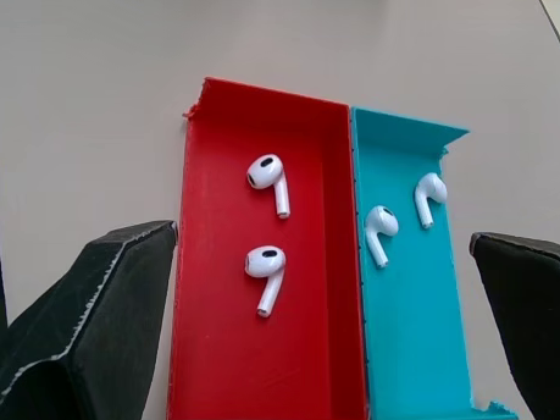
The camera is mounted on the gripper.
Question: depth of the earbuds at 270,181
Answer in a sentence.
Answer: The camera sees the earbuds at 270,181 at a depth of 9.2 inches.

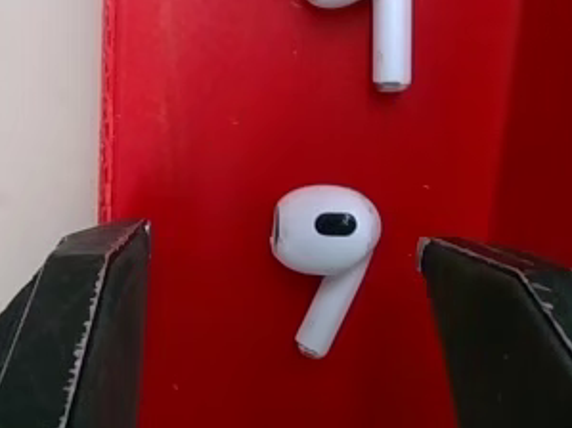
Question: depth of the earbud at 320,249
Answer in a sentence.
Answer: The camera sees the earbud at 320,249 at a depth of 4.9 inches.

